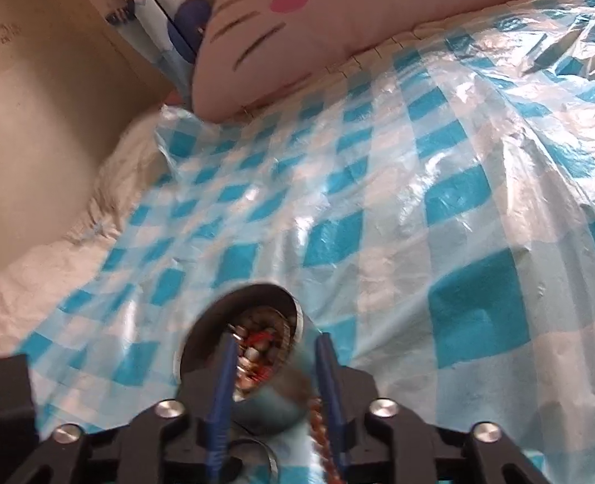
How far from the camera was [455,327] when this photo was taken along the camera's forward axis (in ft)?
0.547

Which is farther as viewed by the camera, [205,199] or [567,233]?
[205,199]

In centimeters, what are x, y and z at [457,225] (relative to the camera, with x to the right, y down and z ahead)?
(10.9, -1.2, 21.6)

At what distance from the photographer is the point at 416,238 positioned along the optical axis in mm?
238

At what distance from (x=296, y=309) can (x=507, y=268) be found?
5.10 inches

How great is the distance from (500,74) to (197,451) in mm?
515

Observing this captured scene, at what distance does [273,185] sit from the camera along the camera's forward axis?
0.487 m

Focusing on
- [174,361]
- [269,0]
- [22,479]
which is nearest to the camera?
[22,479]

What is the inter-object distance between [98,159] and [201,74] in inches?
16.63

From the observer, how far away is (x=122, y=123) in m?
1.032

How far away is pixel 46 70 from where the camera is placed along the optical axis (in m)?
0.790

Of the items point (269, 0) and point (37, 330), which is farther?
point (269, 0)

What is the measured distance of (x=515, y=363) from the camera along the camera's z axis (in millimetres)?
133

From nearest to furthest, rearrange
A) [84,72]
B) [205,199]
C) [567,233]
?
1. [567,233]
2. [205,199]
3. [84,72]

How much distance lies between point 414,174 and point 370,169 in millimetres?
64

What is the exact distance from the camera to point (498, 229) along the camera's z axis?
179mm

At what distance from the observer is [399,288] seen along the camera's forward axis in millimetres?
219

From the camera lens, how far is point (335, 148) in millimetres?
465

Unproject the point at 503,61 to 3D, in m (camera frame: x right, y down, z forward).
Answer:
(0.309, -0.270, 0.388)

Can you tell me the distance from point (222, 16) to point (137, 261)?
666 mm

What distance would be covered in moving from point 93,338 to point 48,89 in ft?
3.002

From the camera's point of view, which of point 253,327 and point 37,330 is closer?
point 253,327

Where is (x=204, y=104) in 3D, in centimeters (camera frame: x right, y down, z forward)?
(-24.6, -37.4, 85.3)
